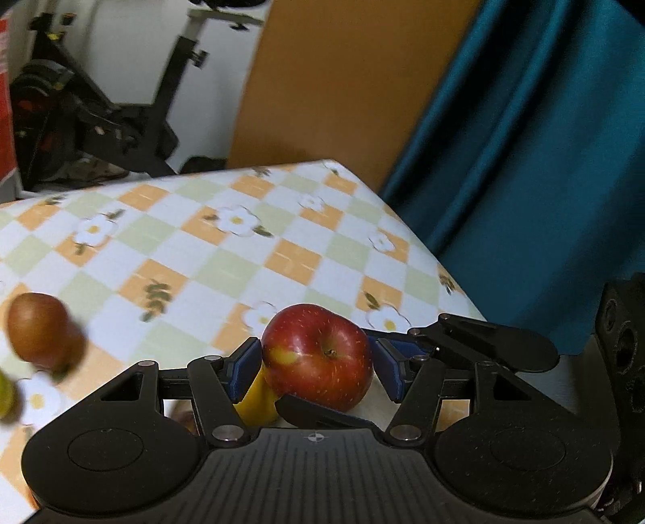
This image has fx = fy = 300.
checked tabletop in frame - 1
